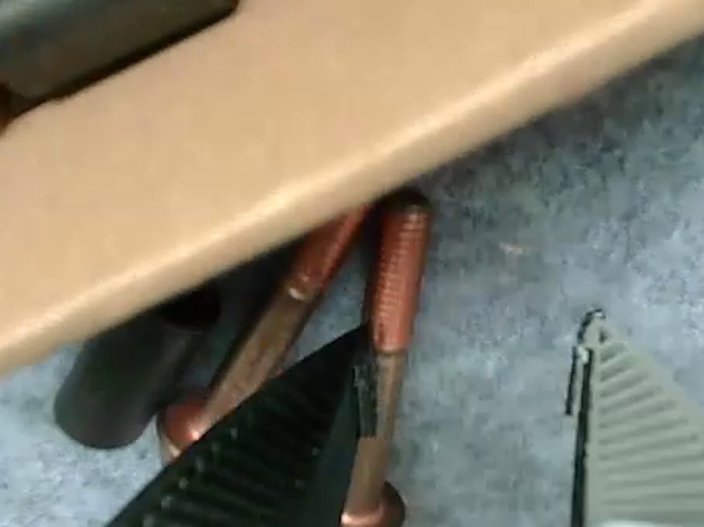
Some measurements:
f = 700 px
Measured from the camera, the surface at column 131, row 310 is 0.073 m away.
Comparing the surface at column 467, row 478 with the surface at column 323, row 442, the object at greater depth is the surface at column 467, row 478.
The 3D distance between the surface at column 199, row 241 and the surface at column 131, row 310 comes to 0.011 m.
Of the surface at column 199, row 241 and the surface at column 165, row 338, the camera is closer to the surface at column 199, row 241.
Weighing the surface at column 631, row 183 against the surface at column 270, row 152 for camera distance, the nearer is the surface at column 270, row 152.
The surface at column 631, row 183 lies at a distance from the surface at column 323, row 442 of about 0.066 m.
